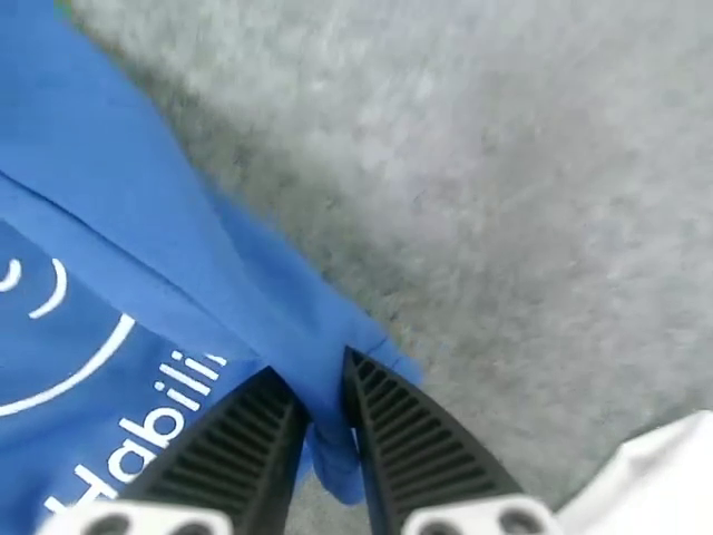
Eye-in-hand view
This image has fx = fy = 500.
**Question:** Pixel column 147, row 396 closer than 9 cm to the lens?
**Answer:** nope

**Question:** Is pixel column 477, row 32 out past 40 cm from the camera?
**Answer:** nope

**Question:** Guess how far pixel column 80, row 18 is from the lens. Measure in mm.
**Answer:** 171 mm

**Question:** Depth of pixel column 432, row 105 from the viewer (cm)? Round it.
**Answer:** 21 cm

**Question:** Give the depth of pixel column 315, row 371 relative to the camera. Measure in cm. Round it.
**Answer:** 12 cm

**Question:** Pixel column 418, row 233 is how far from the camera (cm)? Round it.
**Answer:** 21 cm

